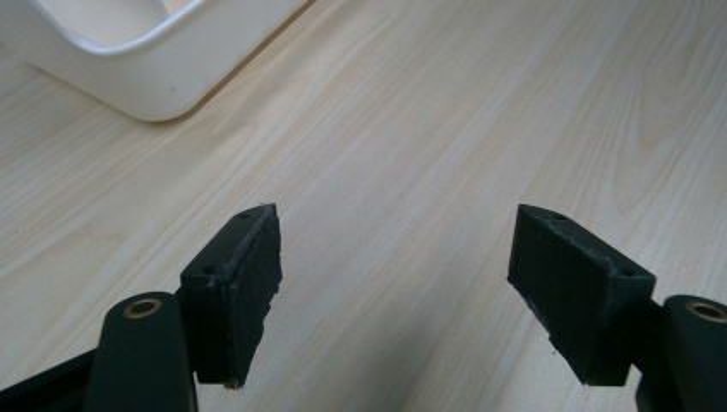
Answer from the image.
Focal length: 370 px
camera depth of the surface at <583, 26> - 22 cm
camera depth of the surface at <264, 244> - 9 cm
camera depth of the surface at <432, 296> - 15 cm
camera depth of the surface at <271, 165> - 18 cm
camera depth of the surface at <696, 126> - 18 cm
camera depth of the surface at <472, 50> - 22 cm
